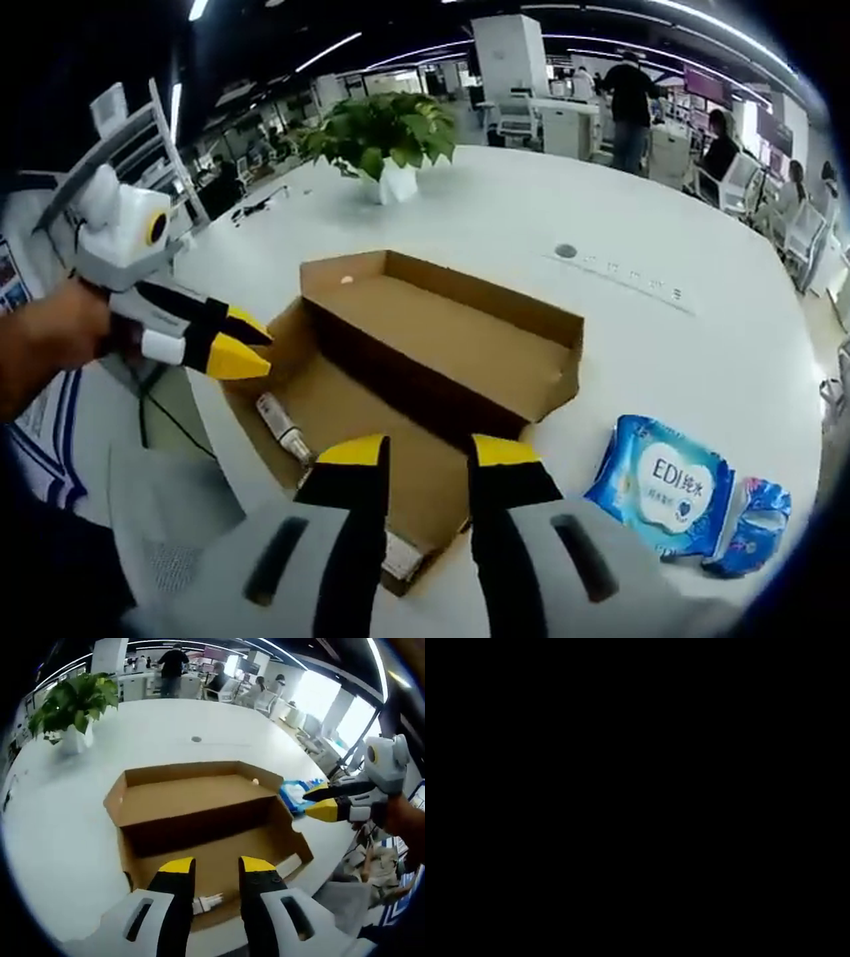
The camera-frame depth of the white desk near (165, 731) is 47.3 centimetres.
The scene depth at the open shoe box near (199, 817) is 21.2 centimetres.
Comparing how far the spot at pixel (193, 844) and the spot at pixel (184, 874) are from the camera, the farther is the spot at pixel (193, 844).
